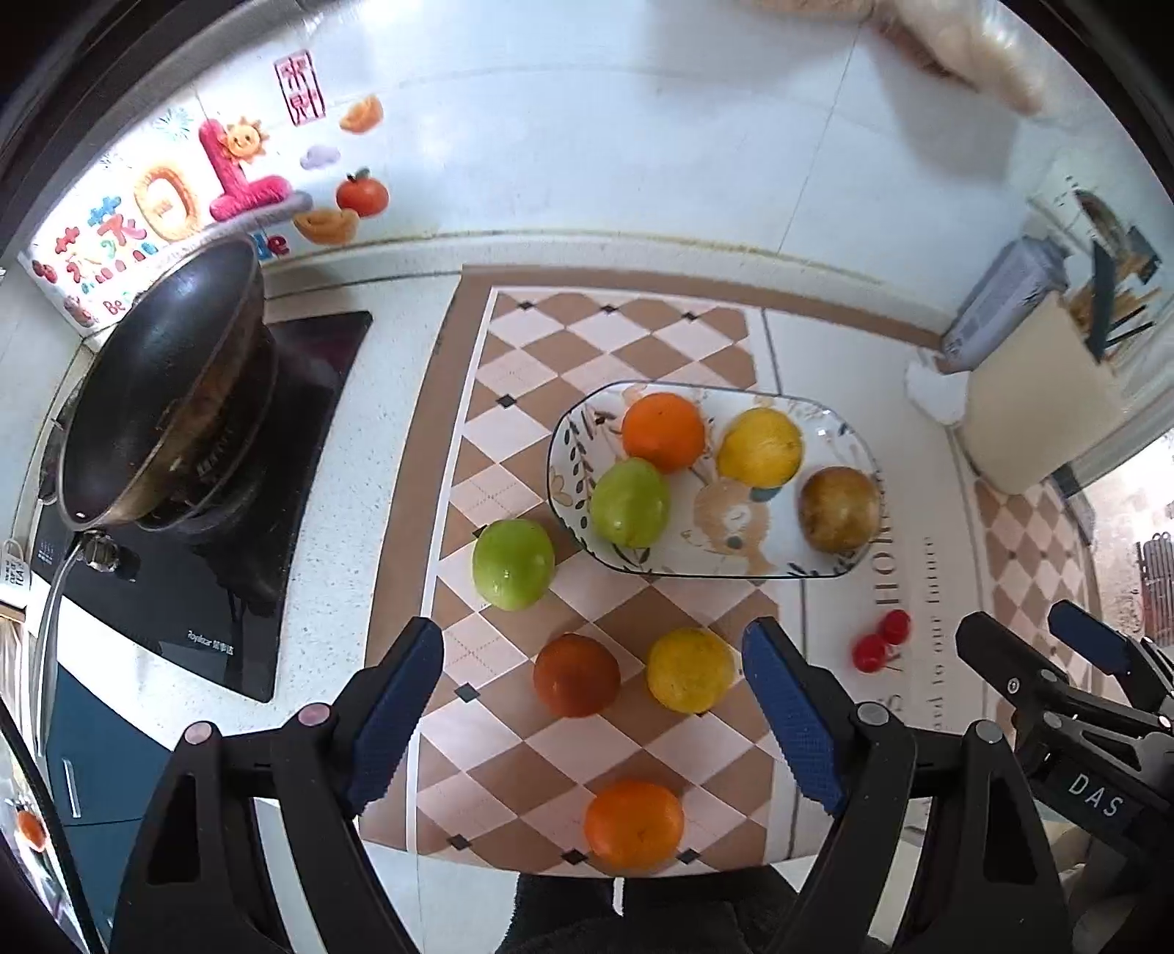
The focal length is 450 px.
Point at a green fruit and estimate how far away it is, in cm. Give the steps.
Position in the image: (511, 555)
Edges: (513, 519), (513, 610)
Span in the image = 610 − 519 = 91 px
Physical span ≈ 6.0 cm
Distance from the camera = focal length × physical span ÷ span in the image = 450 × 6.0 ÷ 91 = 29.7 cm
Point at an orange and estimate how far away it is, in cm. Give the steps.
Position in the image: (662, 428)
Edges: (626, 412), (703, 450)
Span in the image = √((703 − 626)² + (450 − 412)²) = 86 px
Physical span ≈ 6.2 cm
Distance from the camera = focal length × physical span ÷ span in the image = 450 × 6.2 ÷ 86 = 32.4 cm
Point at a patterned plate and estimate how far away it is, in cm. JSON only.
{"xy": [727, 528], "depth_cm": 33.2}
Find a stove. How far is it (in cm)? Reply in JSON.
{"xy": [230, 630], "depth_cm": 29.0}
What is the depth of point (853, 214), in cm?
33.5
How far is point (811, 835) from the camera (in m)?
0.246
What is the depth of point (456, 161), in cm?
32.3
